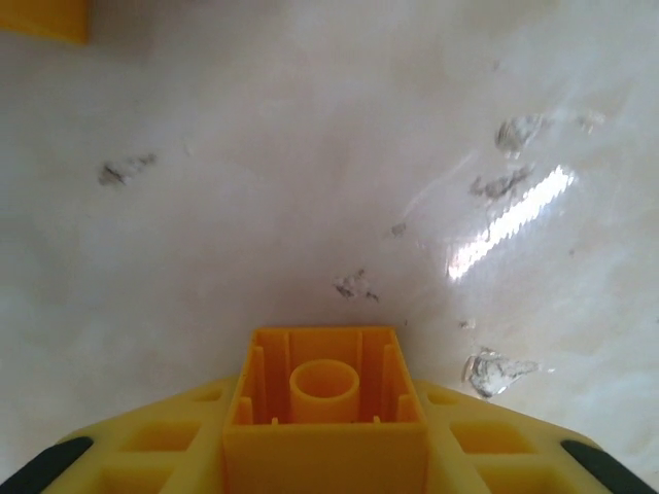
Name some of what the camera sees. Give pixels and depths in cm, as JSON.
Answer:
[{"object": "pale marble-look tabletop", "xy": [432, 154], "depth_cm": 8.3}]

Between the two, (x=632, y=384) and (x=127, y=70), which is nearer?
(x=127, y=70)

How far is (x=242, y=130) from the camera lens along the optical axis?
0.267 ft

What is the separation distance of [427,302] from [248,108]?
57 millimetres

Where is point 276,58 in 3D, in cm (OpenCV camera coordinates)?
(-0.9, -3.7, 7.8)

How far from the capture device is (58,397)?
0.100m

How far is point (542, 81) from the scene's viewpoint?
0.079 meters

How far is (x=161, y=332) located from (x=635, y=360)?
0.115 metres

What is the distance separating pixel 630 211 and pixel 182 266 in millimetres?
99

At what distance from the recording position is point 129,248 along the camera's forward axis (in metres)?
0.089

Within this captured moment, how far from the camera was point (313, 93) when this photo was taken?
80 millimetres

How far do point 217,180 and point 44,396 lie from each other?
7.1cm

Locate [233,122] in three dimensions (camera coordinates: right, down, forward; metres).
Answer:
(-0.018, -0.026, 0.081)

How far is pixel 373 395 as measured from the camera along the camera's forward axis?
0.091 metres

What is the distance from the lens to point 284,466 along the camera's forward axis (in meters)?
0.065

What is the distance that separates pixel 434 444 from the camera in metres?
0.064

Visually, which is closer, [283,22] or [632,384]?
[283,22]
